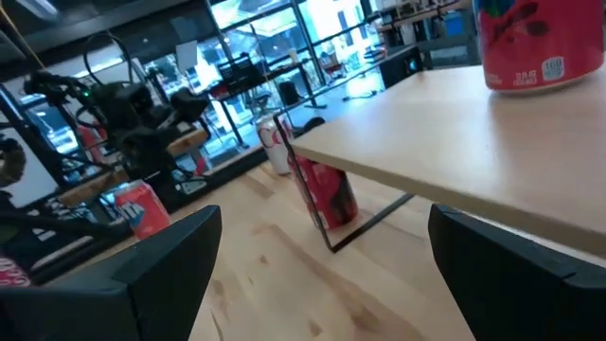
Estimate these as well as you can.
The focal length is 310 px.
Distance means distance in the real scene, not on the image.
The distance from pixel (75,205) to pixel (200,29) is 2.58 metres.
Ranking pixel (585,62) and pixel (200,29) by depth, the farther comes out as pixel (200,29).
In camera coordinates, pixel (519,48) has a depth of 0.20 metres.
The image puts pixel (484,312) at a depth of 0.08 metres.
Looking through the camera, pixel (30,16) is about 3.19 metres away.
